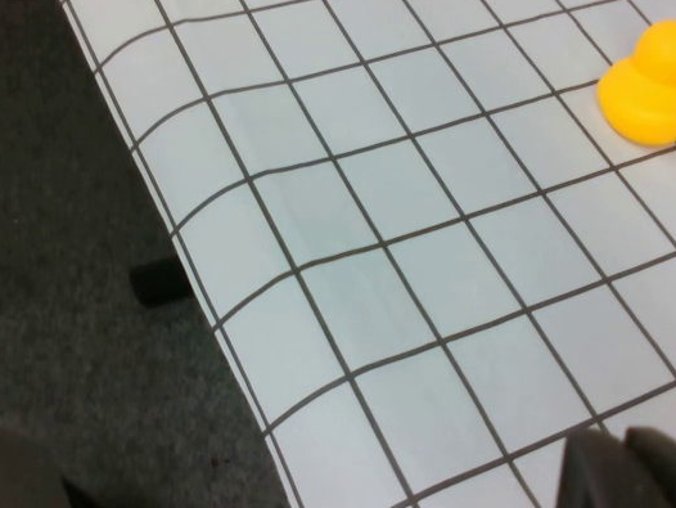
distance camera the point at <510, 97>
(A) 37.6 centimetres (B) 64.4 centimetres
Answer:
A
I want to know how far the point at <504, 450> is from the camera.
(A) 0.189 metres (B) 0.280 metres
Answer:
B
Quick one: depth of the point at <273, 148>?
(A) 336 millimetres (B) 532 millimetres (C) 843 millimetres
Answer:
A
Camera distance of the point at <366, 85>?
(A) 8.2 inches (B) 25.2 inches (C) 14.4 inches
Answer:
C
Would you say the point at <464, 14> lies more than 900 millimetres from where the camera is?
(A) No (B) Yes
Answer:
A
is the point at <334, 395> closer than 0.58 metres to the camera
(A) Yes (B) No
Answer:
A
